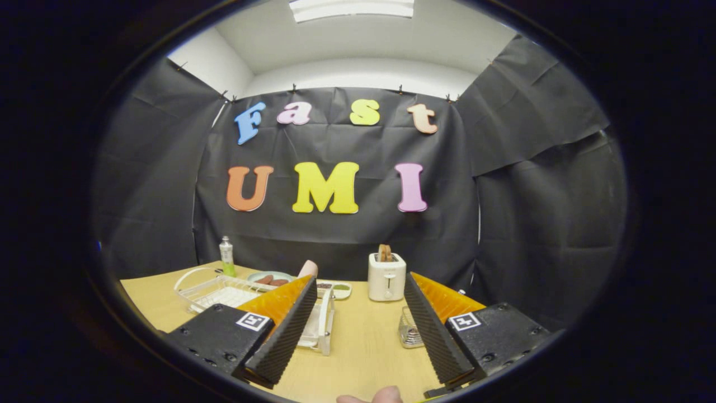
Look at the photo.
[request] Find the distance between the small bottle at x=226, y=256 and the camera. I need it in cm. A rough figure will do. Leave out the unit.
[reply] 55
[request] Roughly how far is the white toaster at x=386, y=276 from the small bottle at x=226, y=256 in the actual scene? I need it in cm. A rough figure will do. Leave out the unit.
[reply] 64
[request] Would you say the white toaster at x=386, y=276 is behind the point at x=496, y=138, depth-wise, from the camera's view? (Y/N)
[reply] N
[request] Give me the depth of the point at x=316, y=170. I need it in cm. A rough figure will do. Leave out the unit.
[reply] 94
